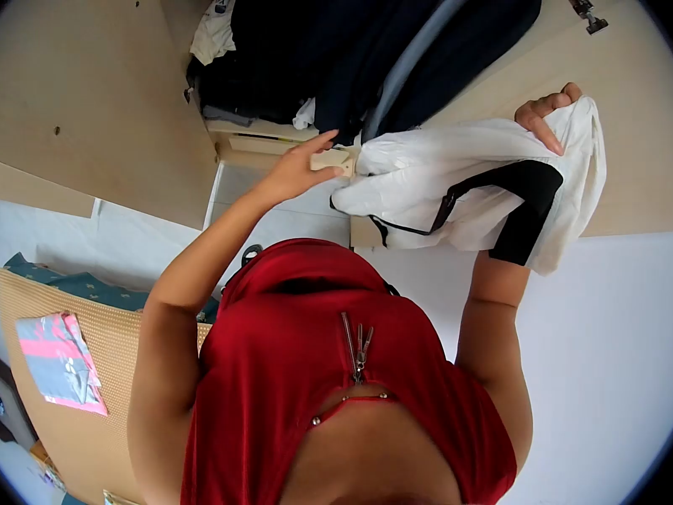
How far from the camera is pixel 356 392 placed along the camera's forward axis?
0.203m

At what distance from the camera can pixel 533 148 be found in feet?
0.575

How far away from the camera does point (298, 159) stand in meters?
0.355

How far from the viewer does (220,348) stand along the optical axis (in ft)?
0.806

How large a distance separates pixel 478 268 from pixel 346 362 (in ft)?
0.847

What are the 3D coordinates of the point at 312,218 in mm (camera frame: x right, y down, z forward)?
(-137, -190, 1443)

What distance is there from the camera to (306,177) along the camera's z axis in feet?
1.160

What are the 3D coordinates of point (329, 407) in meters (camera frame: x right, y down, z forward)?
(-0.004, 0.130, 0.189)

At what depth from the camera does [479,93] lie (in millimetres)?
463

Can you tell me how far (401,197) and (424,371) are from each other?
0.255 metres

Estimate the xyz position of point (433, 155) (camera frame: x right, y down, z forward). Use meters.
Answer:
(0.119, -0.116, 0.282)

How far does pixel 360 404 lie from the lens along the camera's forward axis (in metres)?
0.193

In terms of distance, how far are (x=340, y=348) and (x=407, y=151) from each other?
25.1 cm

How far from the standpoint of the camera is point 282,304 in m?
0.301

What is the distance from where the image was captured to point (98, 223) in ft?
3.615
